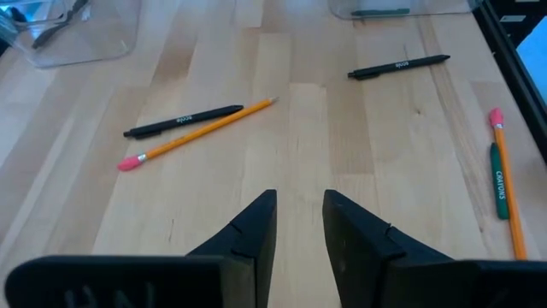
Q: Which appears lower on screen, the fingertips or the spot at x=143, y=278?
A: The spot at x=143, y=278 is lower in the picture.
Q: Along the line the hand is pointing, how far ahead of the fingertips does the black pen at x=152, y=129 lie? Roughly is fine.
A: About 0.22 meters.
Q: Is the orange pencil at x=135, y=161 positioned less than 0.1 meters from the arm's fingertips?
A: no
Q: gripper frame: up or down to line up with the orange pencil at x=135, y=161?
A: Move the gripper down.
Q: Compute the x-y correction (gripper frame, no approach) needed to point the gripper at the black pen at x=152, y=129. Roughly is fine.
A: It's 0.16 meters to the left and 0.03 meters down in the gripper's frame.
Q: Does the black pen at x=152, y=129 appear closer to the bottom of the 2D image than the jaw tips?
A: No.
